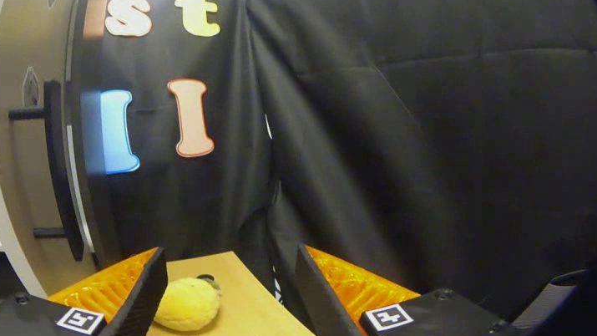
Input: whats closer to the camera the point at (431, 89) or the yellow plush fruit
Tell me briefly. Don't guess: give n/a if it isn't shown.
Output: The yellow plush fruit.
